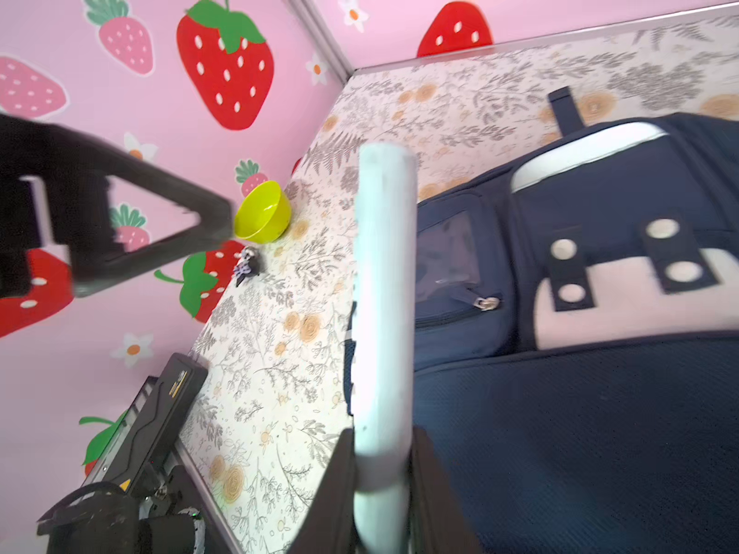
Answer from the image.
Q1. What's the 3D distance the spot at (668,94) to the spot at (185,116)? Report lengths in inches. Roughly is fine. Just the number.
A1. 27

Q2. What's the distance to the spot at (185,116) from the camera position? Report lengths in inches. Roughly is fine. Just the number.
A2. 22

Q3. how far away is the spot at (303,61) from the camera in this shot
Report lengths in inches. Roughly is fine. Just the number.
A3. 26

Q4. Distance of the spot at (74,538) from the lens? Report lengths in inches. Roughly is fine. Just the number.
A4. 12

Q5. I need to know if the spot at (668,94) is closer than 6 inches to the camera. Return a boolean.
A5. False

Q6. Would you say the spot at (726,53) lies more than 20 inches from where the camera is? Return a boolean.
A6. False

Q7. Is the spot at (504,150) less than 30 inches out from the lens? Return a boolean.
A7. True

Q8. Between the spot at (726,53) and the spot at (74,538), what's the distance? Report lengths in inches. Roughly is fine. Just the number.
A8. 30

